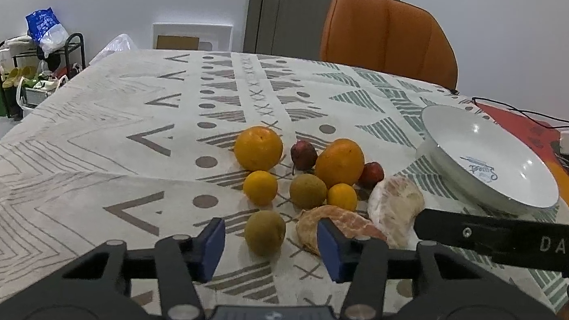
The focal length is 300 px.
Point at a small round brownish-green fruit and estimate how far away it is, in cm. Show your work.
Location: (265, 226)
Edge pixels: (257, 254), (272, 210)
Size in the image = √((272 − 257)² + (254 − 210)²) = 46 px
True size ≈ 3.0 cm
Depth = focal length × true size ÷ size in the image = 300 × 3.0 ÷ 46 = 19.6 cm
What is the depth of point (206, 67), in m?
0.445
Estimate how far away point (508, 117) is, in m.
0.556
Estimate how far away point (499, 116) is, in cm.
54.7
